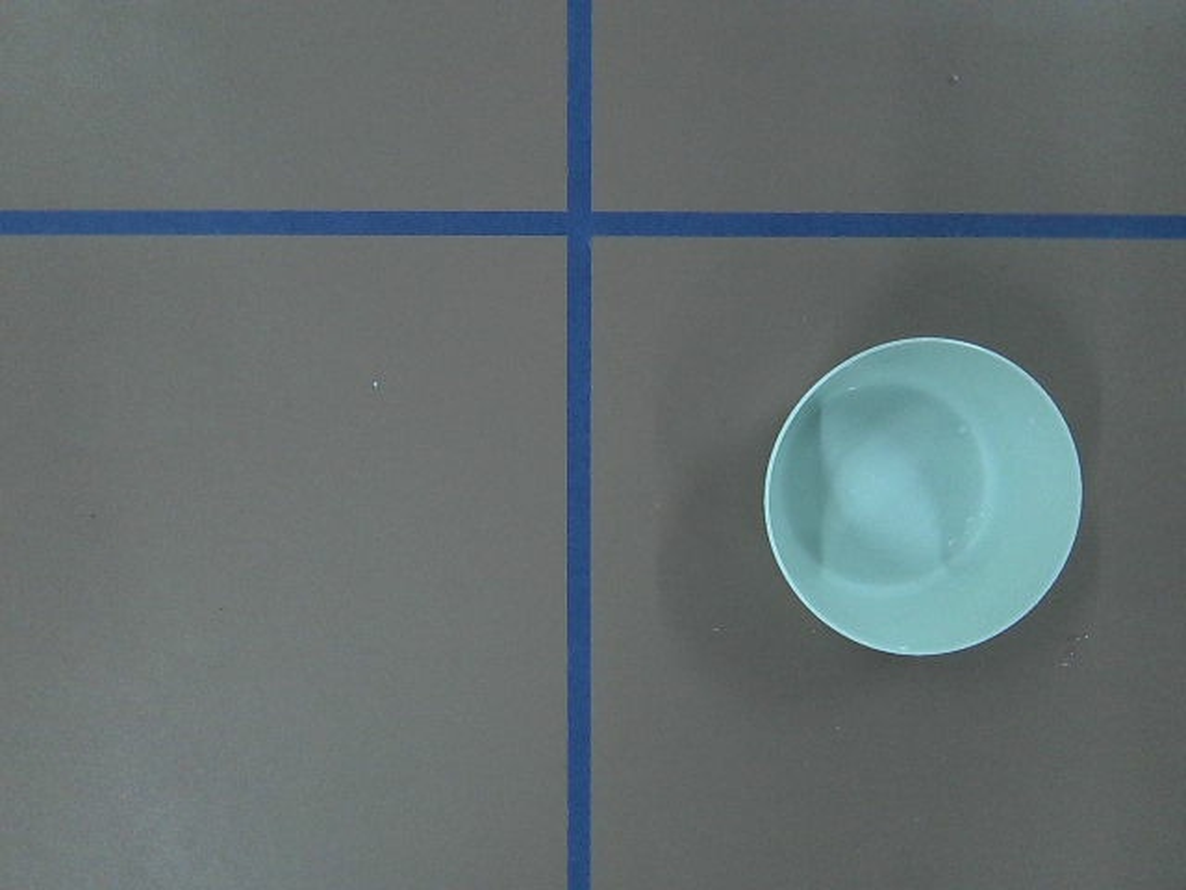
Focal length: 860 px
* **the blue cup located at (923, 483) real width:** 12.7 centimeters.
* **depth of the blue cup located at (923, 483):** 37.3 centimeters.
